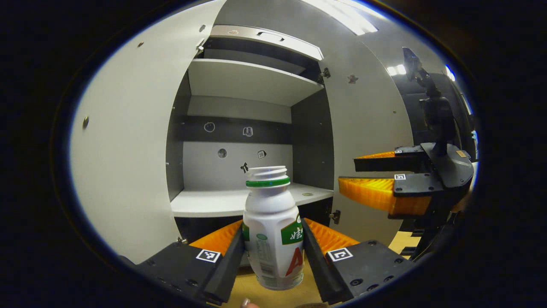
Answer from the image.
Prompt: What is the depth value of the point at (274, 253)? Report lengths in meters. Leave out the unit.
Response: 0.088

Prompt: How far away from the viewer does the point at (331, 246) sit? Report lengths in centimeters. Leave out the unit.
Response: 7.6

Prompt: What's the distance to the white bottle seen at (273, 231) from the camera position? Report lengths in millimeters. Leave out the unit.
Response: 92

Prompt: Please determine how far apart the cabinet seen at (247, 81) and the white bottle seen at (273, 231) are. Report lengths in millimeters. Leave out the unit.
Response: 492

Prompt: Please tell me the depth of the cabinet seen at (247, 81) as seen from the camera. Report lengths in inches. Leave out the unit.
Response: 16.1

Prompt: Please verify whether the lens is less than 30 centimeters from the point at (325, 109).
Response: No

